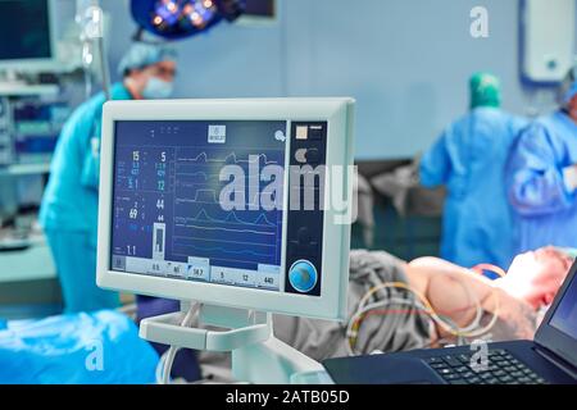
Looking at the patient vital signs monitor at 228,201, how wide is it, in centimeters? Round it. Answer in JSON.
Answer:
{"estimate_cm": 40}
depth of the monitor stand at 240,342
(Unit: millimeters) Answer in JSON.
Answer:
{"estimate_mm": 1682}
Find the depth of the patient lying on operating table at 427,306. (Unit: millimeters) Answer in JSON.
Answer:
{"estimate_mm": 2580}
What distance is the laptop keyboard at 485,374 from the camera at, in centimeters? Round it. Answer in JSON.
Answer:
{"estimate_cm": 159}
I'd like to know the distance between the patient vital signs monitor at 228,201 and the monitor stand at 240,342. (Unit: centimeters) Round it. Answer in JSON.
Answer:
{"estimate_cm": 23}
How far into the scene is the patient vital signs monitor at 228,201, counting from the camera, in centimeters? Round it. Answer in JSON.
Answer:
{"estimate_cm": 165}
